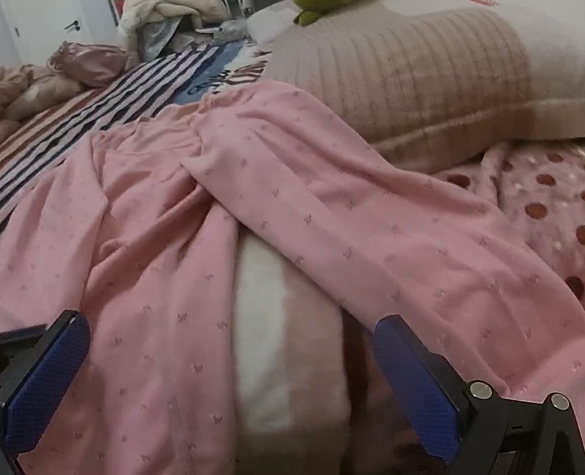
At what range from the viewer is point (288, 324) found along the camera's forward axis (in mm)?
167

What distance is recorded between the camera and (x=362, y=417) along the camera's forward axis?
15.2cm

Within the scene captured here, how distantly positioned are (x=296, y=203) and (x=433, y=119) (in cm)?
12.7

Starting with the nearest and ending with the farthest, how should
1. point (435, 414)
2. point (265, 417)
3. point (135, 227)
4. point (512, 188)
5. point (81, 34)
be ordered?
1. point (435, 414)
2. point (265, 417)
3. point (512, 188)
4. point (135, 227)
5. point (81, 34)

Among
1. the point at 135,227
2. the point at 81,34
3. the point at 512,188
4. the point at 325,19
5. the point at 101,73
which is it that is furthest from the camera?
the point at 81,34

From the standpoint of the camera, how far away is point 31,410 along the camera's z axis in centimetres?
5.9

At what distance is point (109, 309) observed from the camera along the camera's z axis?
0.185 metres

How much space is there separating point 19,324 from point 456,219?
0.920ft

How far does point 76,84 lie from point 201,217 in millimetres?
1140

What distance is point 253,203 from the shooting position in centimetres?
20.2

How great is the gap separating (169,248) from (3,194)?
0.437 meters

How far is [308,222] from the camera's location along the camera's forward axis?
18.0 centimetres

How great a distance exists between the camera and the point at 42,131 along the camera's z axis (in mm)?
676

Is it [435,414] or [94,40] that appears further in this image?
[94,40]

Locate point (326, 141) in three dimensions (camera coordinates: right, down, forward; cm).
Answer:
(2.4, -6.4, 22.1)

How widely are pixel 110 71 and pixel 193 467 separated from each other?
50.54 inches

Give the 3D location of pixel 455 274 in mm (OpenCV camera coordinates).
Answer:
(83, 19, 155)

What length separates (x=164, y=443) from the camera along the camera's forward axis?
0.449ft

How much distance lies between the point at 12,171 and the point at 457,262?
2.383 feet

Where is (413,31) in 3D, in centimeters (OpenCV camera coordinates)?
(11.3, -17.2, 23.9)

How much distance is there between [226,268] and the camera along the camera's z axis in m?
0.190

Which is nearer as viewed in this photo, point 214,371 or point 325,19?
point 214,371

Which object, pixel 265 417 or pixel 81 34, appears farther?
pixel 81 34
